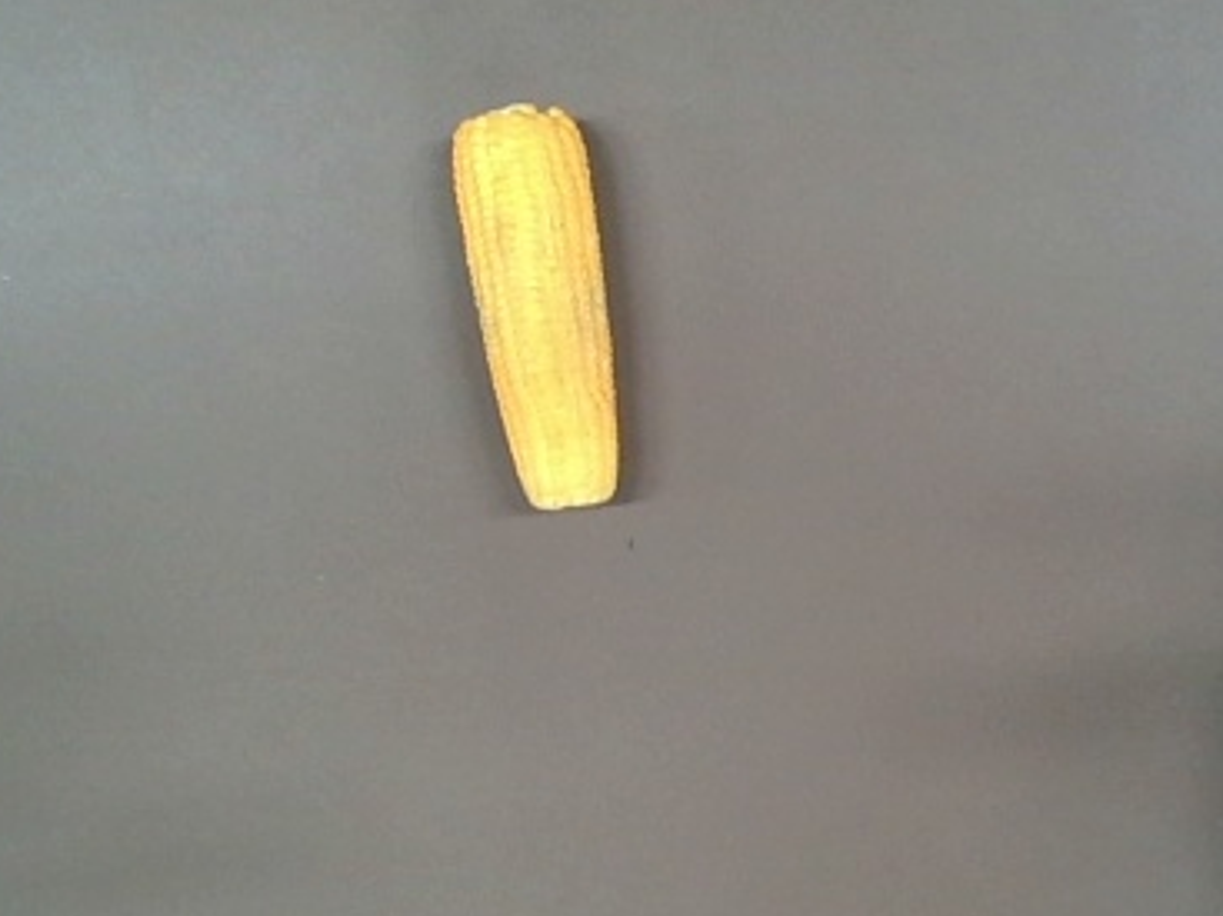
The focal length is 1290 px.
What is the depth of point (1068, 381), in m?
0.549
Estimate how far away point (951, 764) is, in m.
0.589
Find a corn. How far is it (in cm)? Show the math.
Position in the image: (524, 184)
Endpoints: (510, 107), (576, 505)
Size in the image = sqrt((576 - 510)^2 + (505 - 107)^2) = 403 px
Real size: about 15.3 cm
Depth = focal length * real size / size in the image = 1290 * 15.3 / 403 = 49.0 cm
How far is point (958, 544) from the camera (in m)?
0.565
